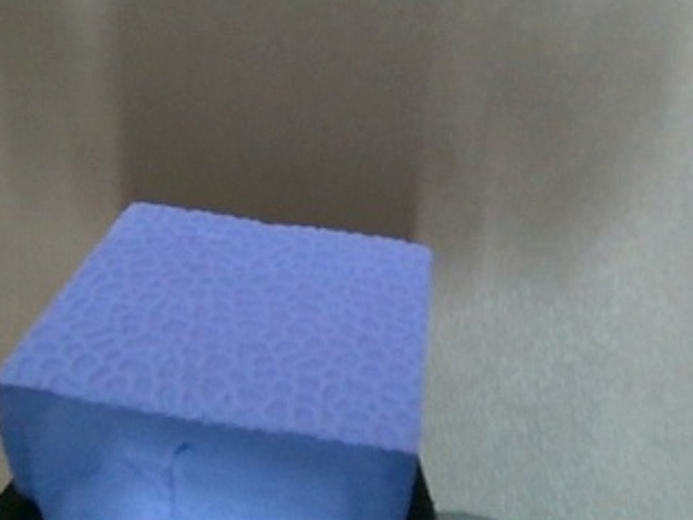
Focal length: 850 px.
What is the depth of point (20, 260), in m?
0.21
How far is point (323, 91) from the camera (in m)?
0.18
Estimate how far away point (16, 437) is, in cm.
12.2
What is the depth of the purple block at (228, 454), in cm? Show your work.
Physical size ~ 5.8 cm
Opposite edges: (5, 440), (415, 466)
Size in the image = sqrt((415 - 5)**2 + (466 - 440)**2) = 411 px
Depth = focal length * physical size / size in the image = 850 * 5.8 / 411 = 12.0 cm
